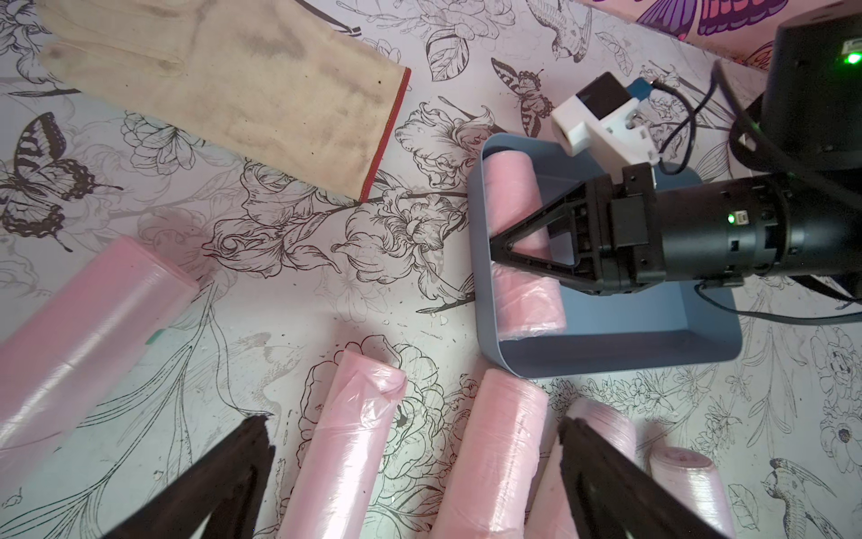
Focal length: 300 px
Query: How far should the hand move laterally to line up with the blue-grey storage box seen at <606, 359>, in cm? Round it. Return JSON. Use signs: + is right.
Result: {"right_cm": 17}
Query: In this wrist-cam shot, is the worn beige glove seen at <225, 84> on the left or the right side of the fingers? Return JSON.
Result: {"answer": "left"}
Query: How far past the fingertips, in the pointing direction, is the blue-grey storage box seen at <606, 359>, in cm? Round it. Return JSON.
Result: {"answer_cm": 14}
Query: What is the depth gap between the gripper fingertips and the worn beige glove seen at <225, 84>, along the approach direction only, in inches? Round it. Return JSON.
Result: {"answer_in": 7}
